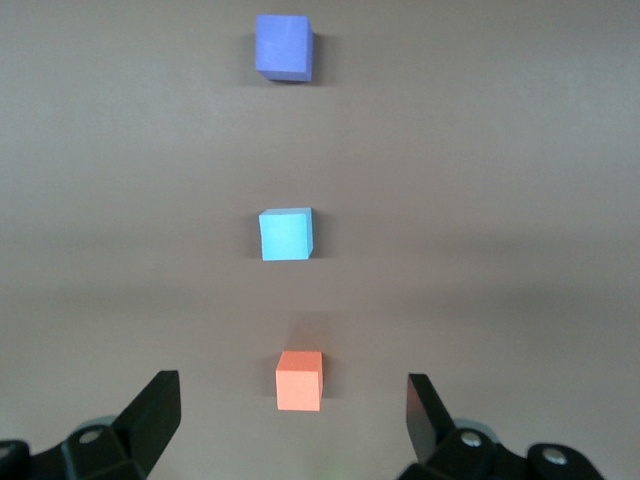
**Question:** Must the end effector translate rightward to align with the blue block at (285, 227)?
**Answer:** nope

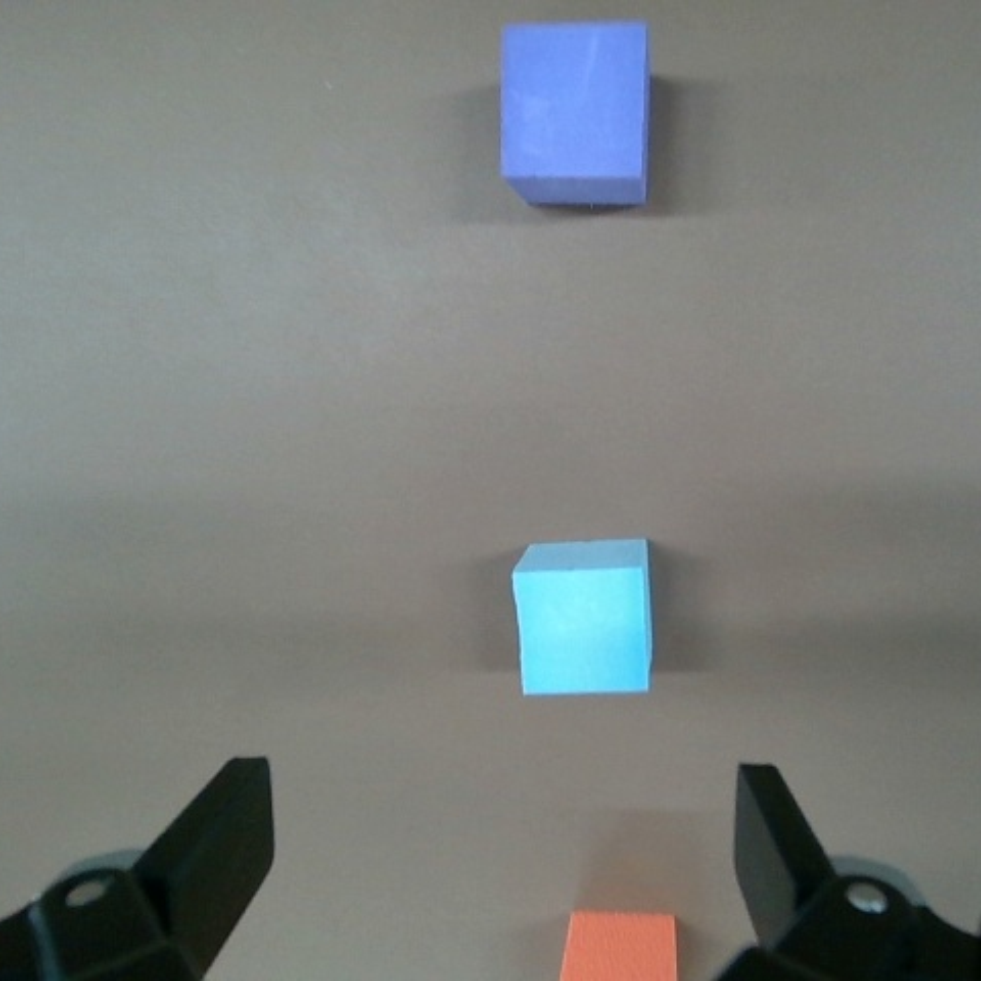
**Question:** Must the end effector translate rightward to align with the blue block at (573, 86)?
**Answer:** yep

